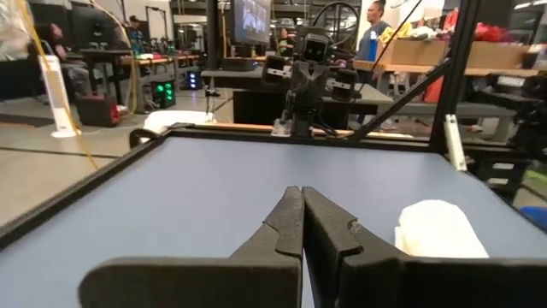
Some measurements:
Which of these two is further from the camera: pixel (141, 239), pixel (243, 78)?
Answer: pixel (243, 78)
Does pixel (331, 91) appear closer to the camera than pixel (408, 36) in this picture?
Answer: yes
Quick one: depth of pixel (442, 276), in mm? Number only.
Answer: 35
